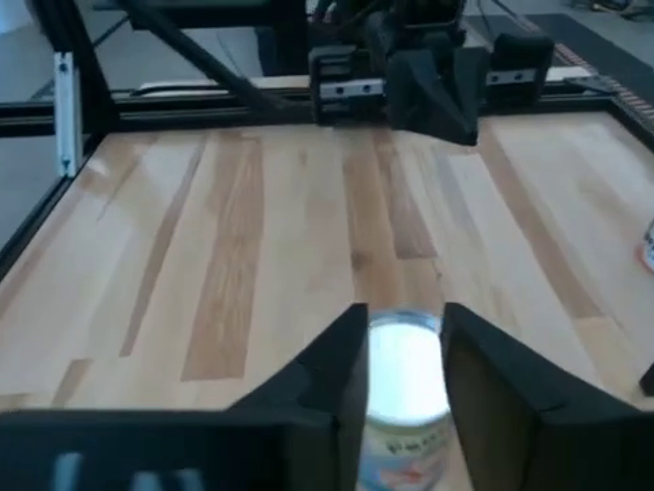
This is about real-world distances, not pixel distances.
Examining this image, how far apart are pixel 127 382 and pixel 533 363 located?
12.74 inches

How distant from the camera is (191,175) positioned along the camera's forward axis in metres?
0.540

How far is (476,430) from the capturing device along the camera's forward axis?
79 mm

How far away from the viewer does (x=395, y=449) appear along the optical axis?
0.194 meters

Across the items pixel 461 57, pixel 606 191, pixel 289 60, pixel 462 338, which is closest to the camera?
pixel 462 338

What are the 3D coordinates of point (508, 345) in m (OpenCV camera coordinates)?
(0.033, 0.018, 0.078)

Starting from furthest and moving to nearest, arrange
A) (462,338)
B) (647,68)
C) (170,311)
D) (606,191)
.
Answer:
(647,68)
(606,191)
(170,311)
(462,338)

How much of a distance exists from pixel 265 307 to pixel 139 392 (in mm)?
110

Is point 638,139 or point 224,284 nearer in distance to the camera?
point 224,284

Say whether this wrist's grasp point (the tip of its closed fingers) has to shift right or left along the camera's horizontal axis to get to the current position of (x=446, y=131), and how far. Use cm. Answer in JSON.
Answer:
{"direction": "right", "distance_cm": 6.1}

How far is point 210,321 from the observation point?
36.9 cm

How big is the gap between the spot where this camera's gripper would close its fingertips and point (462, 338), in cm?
2.4

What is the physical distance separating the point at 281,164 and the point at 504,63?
28.8cm

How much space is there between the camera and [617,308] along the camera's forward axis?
13.63 inches

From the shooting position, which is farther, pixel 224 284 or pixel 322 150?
pixel 322 150

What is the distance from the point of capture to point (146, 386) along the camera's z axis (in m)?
0.326

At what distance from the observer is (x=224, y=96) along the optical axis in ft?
2.172

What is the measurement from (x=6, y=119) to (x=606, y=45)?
3.769m

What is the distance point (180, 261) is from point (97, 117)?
1.008ft

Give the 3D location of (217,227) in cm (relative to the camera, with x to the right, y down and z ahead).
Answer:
(-11.0, -1.8, 46.2)

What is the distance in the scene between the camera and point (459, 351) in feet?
0.287

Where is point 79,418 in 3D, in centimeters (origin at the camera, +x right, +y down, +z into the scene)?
(-2.0, 1.4, 3.7)

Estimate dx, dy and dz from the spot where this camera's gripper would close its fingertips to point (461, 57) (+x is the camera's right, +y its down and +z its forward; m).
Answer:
(0.073, -0.148, 0.190)

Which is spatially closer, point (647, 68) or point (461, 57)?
point (461, 57)

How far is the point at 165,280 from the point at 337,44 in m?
0.248

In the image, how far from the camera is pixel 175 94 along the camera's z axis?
27.03 inches

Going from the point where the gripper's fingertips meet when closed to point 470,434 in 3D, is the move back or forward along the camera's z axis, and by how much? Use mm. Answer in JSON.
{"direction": "back", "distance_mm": 25}
